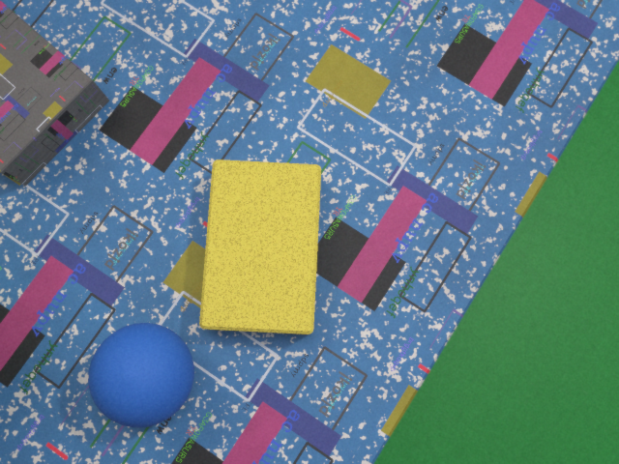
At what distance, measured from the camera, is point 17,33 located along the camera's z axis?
1.315ft

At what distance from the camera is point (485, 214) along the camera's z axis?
417 mm

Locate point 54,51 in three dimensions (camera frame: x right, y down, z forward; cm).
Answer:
(-17.3, -12.2, 39.9)

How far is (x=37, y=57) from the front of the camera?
398 mm

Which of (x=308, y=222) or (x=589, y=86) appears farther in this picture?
(x=589, y=86)

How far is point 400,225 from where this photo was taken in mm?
415

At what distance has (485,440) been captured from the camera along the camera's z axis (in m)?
1.116

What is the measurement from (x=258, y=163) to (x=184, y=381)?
0.483 ft

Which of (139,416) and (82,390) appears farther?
(82,390)

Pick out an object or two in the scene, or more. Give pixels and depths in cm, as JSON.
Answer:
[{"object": "sponge", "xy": [261, 247], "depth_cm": 38.4}]

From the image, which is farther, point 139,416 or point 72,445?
point 72,445

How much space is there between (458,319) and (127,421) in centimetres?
22.3

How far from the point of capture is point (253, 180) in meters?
0.392

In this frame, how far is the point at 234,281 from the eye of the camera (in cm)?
38.0

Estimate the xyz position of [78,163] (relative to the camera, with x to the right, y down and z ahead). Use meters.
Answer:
(-0.165, -0.049, 0.422)

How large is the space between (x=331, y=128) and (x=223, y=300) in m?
0.148

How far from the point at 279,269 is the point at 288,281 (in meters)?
0.010

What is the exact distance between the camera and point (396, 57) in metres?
0.438
